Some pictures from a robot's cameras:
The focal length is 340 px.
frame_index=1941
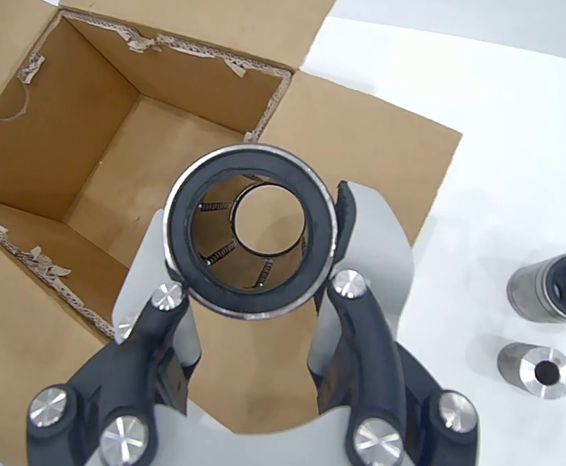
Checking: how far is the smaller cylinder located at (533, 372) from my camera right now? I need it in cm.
Around 26 cm
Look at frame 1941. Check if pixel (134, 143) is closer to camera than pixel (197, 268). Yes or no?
No
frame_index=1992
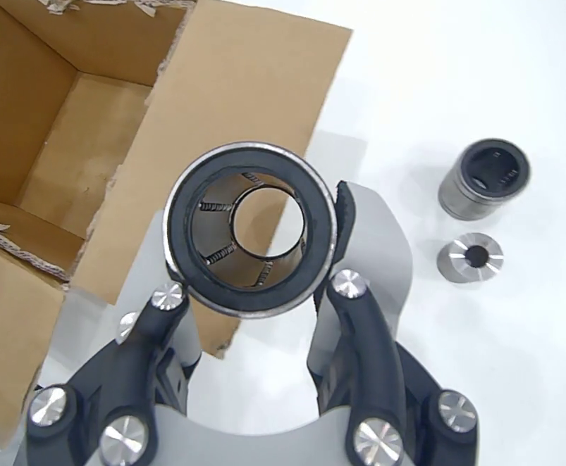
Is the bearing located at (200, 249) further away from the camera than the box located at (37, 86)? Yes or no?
No
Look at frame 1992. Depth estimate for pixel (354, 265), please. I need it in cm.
Around 9 cm
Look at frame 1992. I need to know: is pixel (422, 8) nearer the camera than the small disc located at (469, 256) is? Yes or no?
No
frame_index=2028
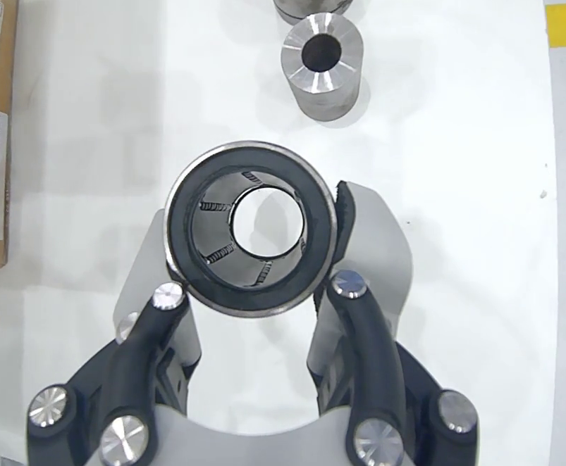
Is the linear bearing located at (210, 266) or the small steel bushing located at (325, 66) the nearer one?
The linear bearing
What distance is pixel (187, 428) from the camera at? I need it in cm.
Around 6 cm
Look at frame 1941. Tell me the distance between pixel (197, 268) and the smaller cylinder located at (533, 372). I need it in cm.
Around 28 cm
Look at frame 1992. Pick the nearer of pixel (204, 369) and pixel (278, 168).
Pixel (278, 168)
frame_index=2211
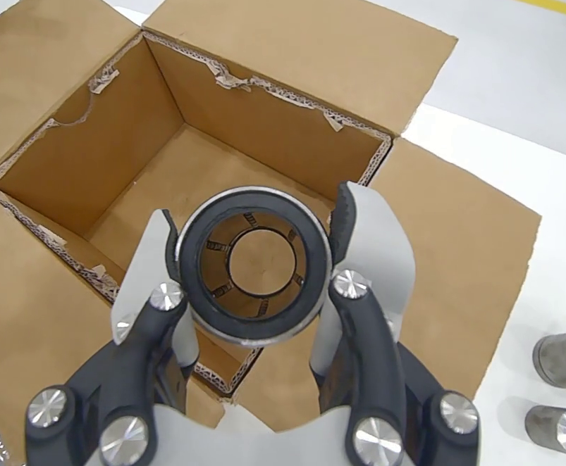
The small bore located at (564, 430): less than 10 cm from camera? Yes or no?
No
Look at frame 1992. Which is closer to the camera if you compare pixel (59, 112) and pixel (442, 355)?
Pixel (442, 355)
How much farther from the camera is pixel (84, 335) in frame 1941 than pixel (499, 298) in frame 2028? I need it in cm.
4 cm
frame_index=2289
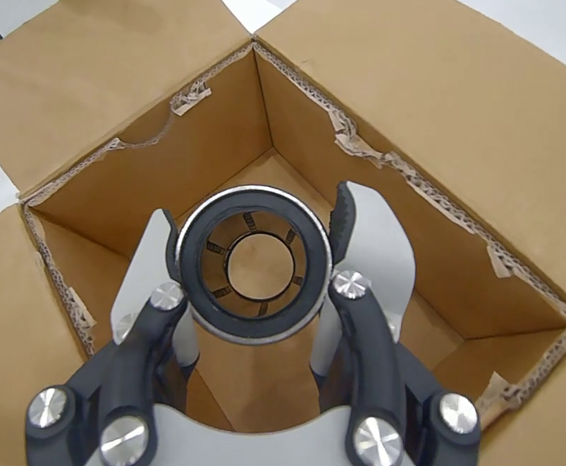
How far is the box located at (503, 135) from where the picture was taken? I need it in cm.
Around 20 cm
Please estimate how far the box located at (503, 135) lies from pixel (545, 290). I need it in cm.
Around 9 cm
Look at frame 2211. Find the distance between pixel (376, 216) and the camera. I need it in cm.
Around 10 cm
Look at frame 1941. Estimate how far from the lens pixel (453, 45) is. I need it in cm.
Around 38 cm
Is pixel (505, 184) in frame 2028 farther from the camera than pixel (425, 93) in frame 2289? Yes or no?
No
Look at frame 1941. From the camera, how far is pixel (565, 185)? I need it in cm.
Around 32 cm
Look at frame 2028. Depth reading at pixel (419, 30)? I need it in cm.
Around 18 cm
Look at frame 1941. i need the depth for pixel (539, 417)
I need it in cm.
Around 29 cm
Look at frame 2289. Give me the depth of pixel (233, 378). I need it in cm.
Around 32 cm
